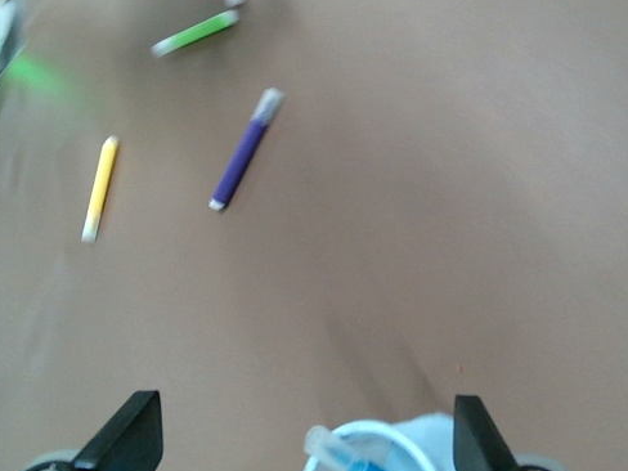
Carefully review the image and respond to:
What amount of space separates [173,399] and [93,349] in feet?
0.515

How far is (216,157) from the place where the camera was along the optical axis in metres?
0.540

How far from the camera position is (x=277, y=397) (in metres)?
0.425

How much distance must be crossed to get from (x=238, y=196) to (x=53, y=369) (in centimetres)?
35.0

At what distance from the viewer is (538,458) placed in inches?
11.64

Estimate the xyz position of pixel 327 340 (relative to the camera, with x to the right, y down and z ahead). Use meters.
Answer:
(0.011, 0.085, 0.406)

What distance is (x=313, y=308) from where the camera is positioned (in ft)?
1.384

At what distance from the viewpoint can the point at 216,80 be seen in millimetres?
570

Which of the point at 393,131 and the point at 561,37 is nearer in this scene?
the point at 561,37

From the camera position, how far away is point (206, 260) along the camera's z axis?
51.3 centimetres

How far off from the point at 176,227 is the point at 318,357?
237 mm

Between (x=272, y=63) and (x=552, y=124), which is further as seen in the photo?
(x=272, y=63)

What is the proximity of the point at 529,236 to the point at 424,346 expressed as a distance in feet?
0.352

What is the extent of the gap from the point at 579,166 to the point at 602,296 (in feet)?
0.282

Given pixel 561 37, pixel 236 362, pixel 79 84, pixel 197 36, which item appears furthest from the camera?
pixel 79 84

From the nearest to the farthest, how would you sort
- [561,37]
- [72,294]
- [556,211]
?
[556,211] < [561,37] < [72,294]

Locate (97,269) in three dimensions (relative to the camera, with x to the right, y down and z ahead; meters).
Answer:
(-0.266, 0.042, 0.630)

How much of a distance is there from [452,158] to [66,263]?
53.7 centimetres

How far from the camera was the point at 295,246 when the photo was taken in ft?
1.469

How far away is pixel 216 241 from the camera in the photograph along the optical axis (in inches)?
20.08

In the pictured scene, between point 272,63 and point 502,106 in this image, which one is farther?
point 272,63

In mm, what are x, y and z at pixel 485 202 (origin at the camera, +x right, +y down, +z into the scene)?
(124, -24, 350)

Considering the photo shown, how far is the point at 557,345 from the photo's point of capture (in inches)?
11.92
